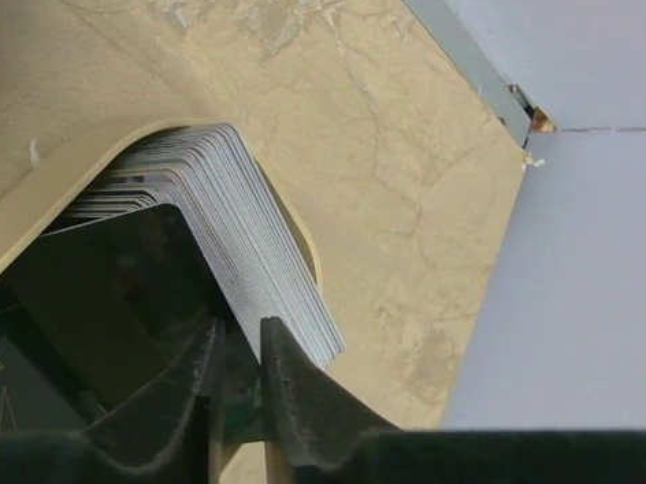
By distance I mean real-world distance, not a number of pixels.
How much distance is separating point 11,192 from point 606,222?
35.1 centimetres

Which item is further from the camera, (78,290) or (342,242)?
(342,242)

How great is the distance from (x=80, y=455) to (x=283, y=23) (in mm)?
223

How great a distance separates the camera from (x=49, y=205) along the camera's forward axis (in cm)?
13.2

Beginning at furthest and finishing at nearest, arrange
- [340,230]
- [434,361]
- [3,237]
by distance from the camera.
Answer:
[434,361]
[340,230]
[3,237]

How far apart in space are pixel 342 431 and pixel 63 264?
10.3cm

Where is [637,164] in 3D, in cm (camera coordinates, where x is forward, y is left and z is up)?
(40.1, -19.5, 4.8)

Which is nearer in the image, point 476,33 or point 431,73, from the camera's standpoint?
point 431,73

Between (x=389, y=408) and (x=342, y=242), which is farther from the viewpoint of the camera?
(x=389, y=408)

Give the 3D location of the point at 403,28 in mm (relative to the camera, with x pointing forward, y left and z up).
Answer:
(288, -36, 100)

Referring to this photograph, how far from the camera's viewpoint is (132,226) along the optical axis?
0.14m

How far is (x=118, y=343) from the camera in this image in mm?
159

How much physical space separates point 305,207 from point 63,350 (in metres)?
0.12

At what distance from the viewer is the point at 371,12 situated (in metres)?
0.27

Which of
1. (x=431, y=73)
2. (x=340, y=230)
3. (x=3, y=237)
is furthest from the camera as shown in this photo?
(x=431, y=73)

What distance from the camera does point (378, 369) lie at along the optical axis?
31.3 centimetres

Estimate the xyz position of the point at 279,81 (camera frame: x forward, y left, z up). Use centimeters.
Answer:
(23.5, 1.8, 6.3)

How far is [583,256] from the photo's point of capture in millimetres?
391

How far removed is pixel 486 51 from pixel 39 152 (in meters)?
0.29

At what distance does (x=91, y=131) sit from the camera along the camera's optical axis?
0.17 m

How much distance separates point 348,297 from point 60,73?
16.4cm

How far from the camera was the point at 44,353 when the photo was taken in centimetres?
16.3

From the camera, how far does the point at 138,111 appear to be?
0.19 m
